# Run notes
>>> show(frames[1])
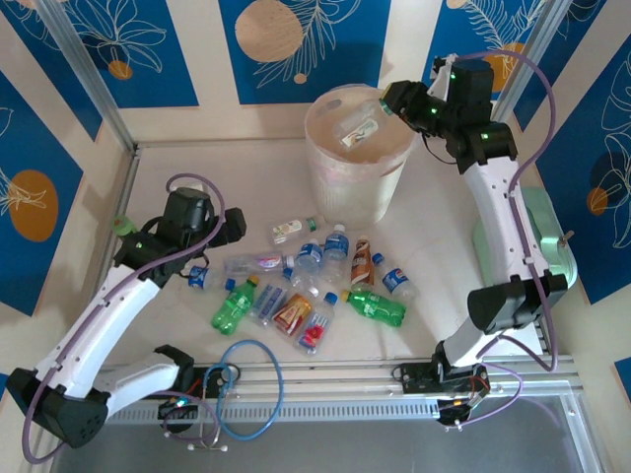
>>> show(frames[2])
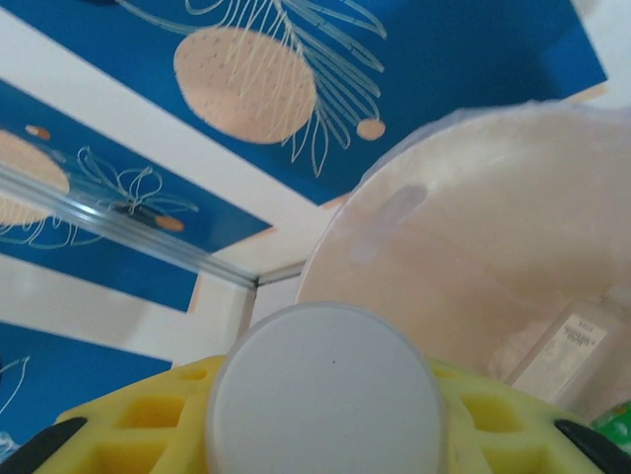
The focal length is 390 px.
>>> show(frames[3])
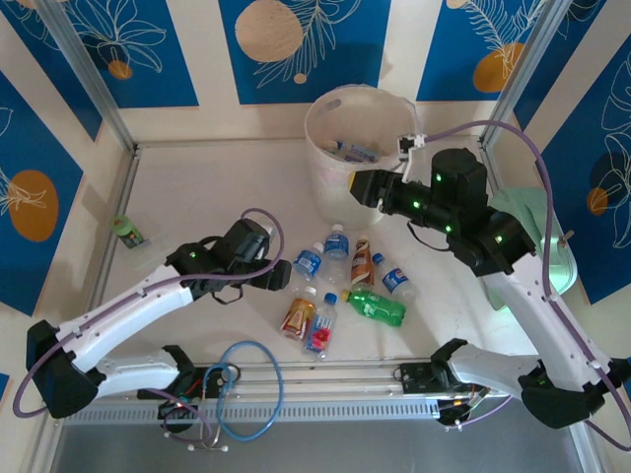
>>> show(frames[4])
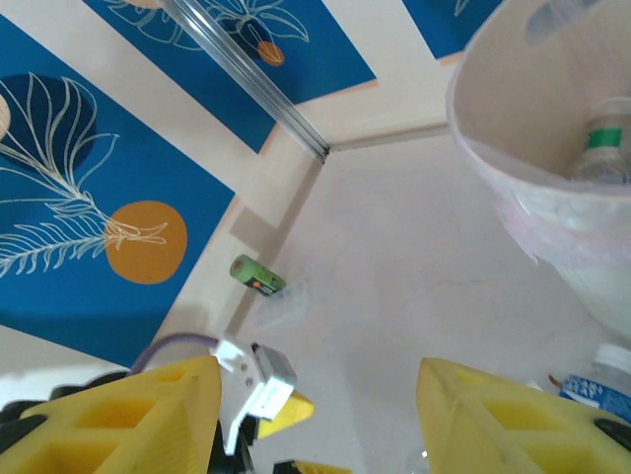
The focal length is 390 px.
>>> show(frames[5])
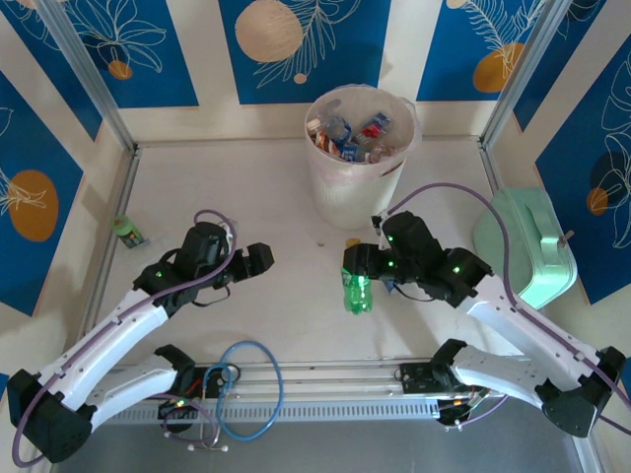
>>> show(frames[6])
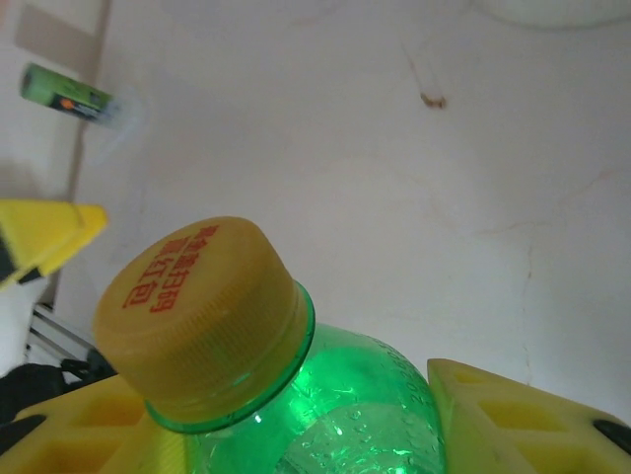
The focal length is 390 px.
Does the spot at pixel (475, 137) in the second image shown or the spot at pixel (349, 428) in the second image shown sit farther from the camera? the spot at pixel (475, 137) in the second image shown
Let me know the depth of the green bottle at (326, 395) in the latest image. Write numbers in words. seven centimetres
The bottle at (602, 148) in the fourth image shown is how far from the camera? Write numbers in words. thirty-five centimetres
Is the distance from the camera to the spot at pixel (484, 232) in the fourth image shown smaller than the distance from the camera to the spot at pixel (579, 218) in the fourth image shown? no
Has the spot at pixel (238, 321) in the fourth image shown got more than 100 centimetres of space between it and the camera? no
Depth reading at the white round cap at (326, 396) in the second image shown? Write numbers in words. six centimetres
